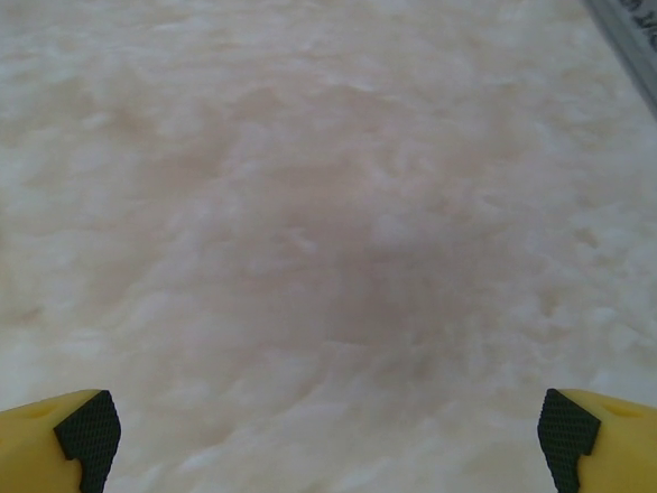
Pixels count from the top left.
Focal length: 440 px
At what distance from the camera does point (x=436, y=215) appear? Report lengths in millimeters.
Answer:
Approximately 252 millimeters
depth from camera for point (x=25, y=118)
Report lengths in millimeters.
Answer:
Approximately 284 millimeters
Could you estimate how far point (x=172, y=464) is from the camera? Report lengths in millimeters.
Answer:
Approximately 196 millimeters
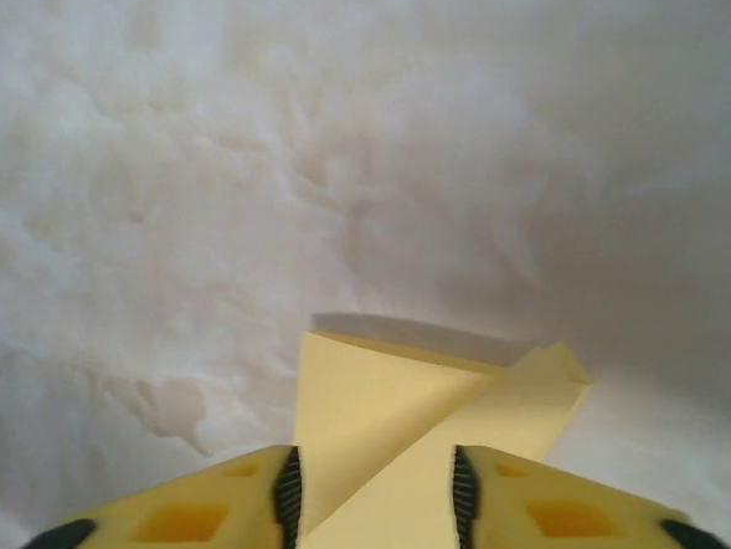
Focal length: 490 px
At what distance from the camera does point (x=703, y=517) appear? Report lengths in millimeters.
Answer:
Approximately 108 millimeters
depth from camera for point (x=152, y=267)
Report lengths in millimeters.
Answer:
Approximately 194 millimeters
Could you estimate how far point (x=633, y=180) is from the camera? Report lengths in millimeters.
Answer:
Approximately 113 millimeters
